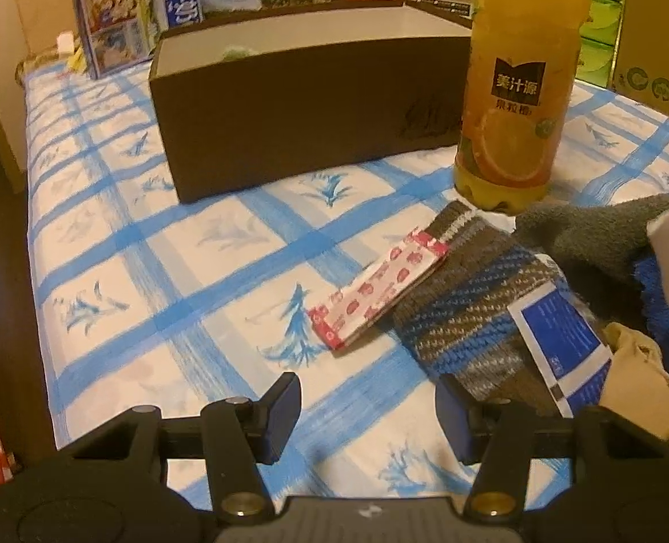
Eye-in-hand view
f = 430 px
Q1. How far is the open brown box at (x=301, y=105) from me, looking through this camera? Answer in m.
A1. It's about 0.34 metres away.

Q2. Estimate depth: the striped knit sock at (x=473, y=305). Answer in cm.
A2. Somewhere near 22 centimetres.

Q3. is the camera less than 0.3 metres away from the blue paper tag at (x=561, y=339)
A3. yes

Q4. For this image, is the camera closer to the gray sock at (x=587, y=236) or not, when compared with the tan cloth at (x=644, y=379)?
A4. no

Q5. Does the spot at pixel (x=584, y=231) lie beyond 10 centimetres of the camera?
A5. yes

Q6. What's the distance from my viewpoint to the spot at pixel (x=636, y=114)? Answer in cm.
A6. I'd estimate 49 centimetres.

